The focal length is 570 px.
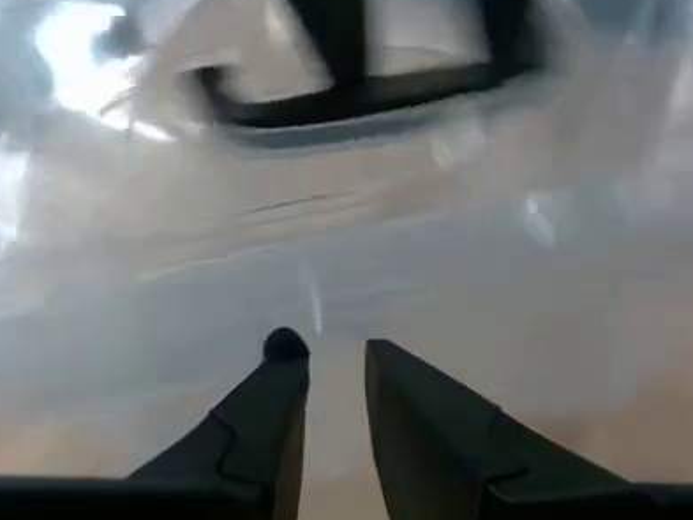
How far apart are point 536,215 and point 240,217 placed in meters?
0.172

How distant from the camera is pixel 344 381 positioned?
0.269 m

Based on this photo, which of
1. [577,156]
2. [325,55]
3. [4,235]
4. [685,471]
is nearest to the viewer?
[325,55]

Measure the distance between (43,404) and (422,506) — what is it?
0.238m

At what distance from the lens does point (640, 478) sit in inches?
9.55

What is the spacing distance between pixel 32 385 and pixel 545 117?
0.355 metres

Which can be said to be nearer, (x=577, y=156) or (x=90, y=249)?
(x=90, y=249)

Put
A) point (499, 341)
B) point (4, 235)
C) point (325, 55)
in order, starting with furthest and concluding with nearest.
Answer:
point (4, 235)
point (499, 341)
point (325, 55)

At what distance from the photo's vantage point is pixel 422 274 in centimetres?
31.4

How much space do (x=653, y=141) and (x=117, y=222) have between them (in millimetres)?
339

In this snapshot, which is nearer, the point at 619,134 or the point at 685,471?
the point at 685,471

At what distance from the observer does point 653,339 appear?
0.287 meters

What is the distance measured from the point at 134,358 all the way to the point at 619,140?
32.5 centimetres

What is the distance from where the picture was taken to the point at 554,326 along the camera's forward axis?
29.0cm

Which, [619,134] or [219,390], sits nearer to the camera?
[219,390]

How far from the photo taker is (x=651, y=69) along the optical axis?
1.433 feet

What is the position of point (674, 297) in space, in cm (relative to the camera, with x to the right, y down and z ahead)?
(16.1, 1.9, 30.4)

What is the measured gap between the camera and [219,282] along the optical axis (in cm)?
30.9

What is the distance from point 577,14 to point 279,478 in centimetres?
50.4

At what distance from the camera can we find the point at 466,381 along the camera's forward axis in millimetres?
270

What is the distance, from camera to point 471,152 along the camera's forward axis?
1.251 feet

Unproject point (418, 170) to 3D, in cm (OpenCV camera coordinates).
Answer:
(4.4, -5.7, 37.1)

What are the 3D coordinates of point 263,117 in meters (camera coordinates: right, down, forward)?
(-0.020, -0.035, 0.137)
